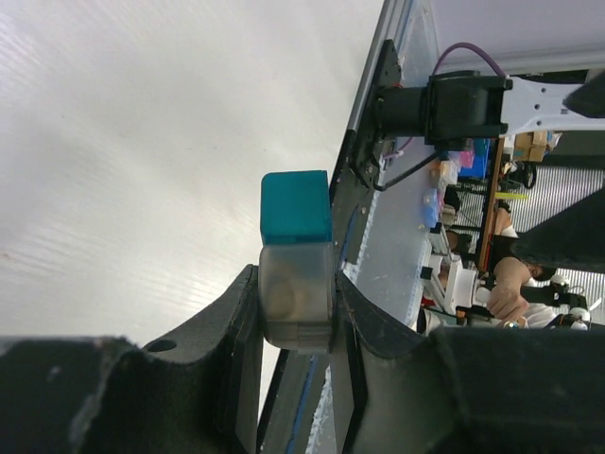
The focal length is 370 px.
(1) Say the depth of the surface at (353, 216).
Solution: 18.8 inches
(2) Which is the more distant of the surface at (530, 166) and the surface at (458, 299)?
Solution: the surface at (530, 166)
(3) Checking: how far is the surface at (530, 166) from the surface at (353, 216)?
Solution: 148.3 inches
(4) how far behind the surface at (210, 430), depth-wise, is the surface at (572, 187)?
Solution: 137.8 inches
